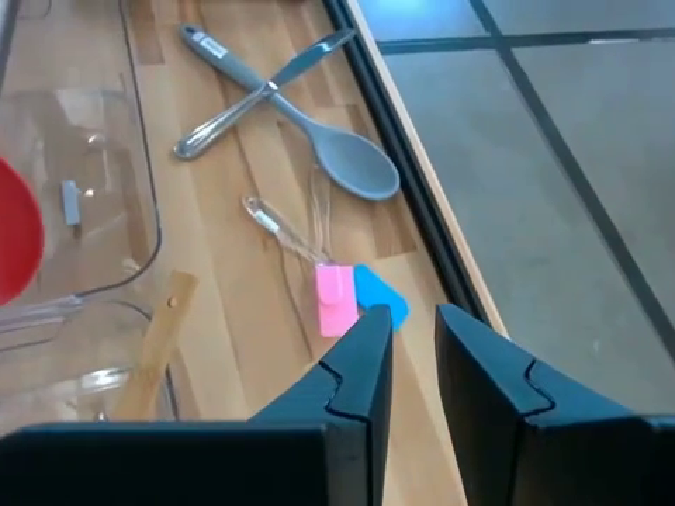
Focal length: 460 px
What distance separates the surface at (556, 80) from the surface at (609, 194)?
Straight line: 55.2 cm.
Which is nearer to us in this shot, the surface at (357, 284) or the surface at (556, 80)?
The nearer one is the surface at (357, 284).
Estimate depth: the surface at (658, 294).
The depth is 147.5 cm.
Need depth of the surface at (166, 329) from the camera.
I'd say 24.2 cm.
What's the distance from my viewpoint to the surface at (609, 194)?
Roughly 162.7 cm from the viewpoint.
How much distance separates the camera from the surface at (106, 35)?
46.1 cm, roughly.
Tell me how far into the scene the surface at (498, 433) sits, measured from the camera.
Its depth is about 6.8 cm.
